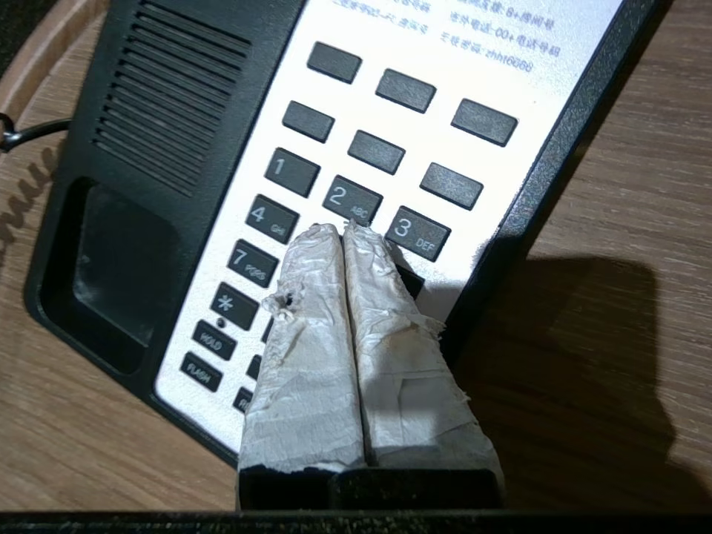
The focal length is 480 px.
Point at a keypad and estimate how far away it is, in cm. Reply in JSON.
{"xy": [351, 201], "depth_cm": 13.3}
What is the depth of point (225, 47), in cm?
14.7
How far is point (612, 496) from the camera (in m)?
0.142
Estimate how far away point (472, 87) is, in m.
0.121
